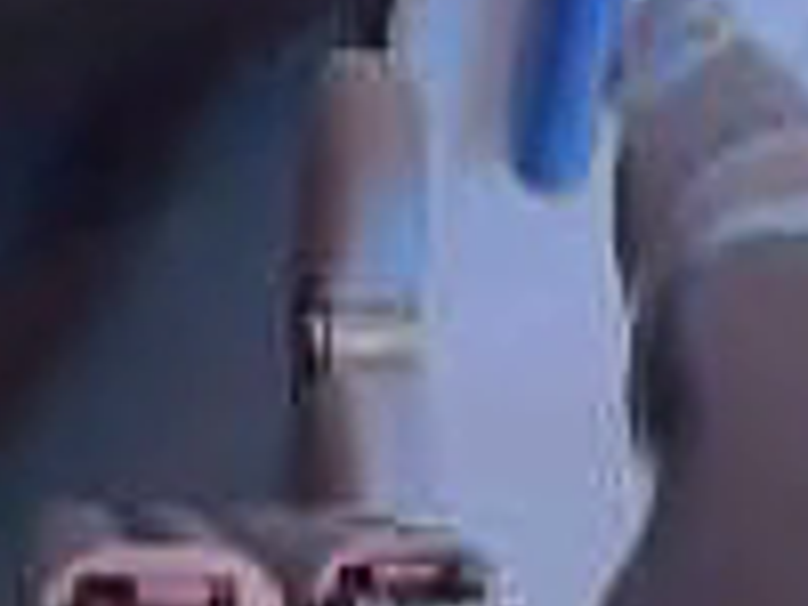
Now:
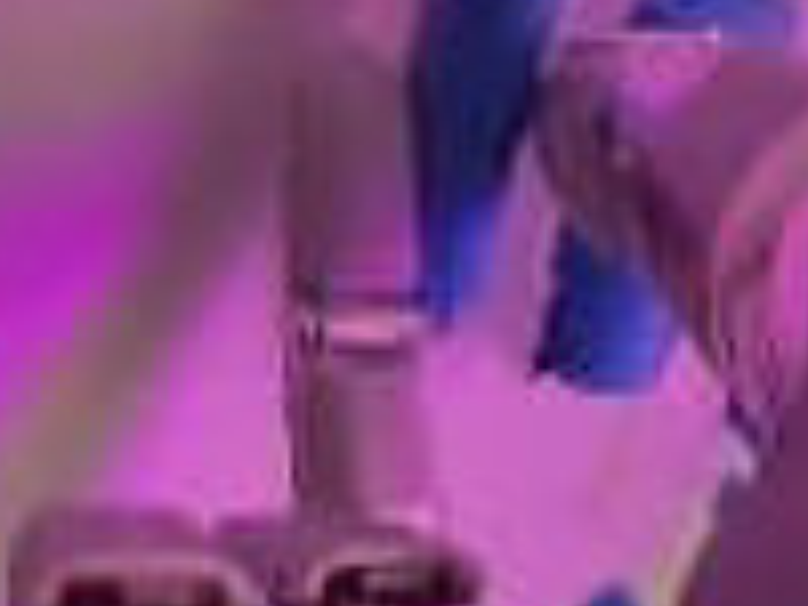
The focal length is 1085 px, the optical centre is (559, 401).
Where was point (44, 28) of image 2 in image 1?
out of view
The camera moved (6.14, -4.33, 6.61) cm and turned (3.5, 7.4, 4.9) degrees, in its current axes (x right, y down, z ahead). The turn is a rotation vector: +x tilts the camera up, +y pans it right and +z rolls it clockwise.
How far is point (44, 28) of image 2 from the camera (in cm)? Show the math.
Same point in image 1: out of view, so can't triangulate
Estimated depth ≈ 9.8 cm
